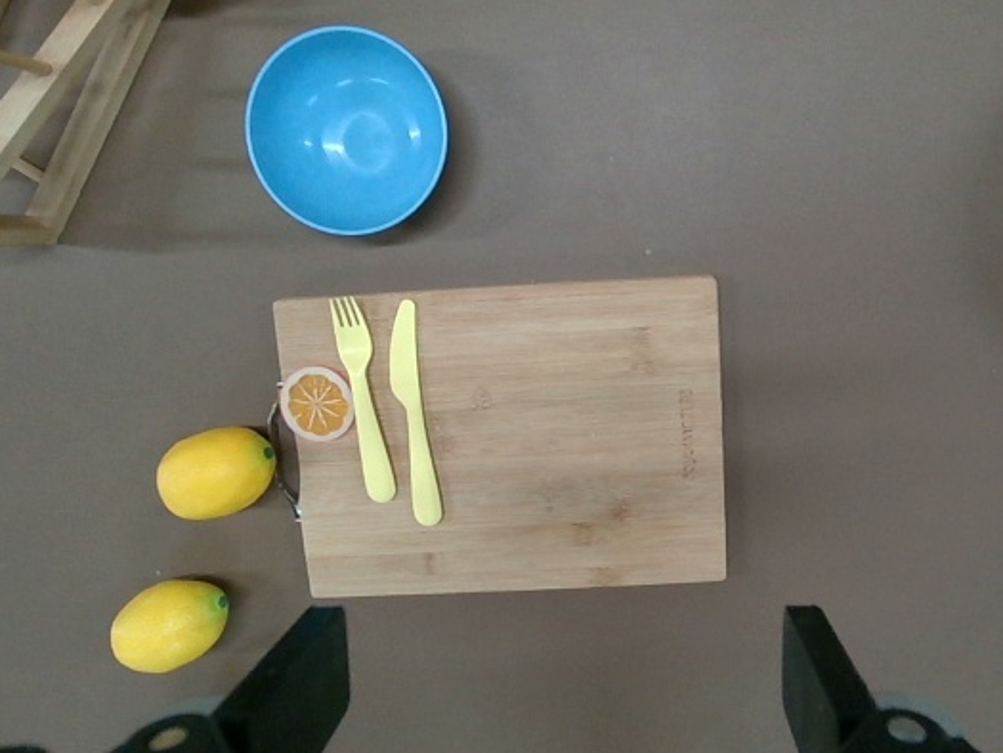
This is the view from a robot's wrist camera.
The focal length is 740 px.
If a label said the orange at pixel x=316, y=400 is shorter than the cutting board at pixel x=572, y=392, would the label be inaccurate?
no
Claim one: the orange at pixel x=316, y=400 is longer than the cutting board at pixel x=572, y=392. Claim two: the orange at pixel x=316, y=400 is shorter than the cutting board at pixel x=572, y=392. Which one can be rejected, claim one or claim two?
claim one
